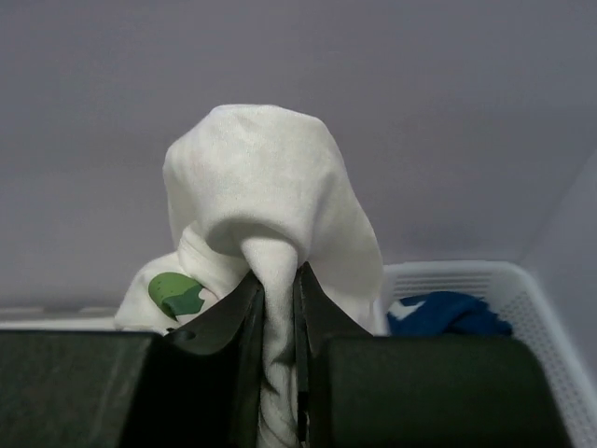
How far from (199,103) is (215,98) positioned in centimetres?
2.0

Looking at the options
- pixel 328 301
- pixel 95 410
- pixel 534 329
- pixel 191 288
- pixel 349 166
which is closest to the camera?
pixel 95 410

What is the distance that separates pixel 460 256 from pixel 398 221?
14.7 centimetres

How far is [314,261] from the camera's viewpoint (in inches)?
5.95

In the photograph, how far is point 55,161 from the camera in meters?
0.455

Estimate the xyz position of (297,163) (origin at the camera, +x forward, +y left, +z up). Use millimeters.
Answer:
(130, 1, 23)

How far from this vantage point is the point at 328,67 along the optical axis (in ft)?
1.241

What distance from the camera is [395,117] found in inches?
16.55

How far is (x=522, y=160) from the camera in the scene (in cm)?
46.7

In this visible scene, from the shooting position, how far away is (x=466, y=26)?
351 mm

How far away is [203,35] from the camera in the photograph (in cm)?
35.3

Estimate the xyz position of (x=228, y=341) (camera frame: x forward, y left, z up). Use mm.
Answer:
(69, 13, -21)

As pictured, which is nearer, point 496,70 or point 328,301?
point 328,301

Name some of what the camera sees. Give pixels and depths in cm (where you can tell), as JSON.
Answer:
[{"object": "cloth", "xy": [270, 187]}, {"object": "basket", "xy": [550, 317], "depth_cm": 53.6}, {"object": "royal-blue t-shirt", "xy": [448, 313], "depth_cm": 54.0}]

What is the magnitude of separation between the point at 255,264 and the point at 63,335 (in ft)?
0.278

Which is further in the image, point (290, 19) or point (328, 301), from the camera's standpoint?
point (290, 19)

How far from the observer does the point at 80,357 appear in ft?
0.107

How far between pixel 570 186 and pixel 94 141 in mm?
627
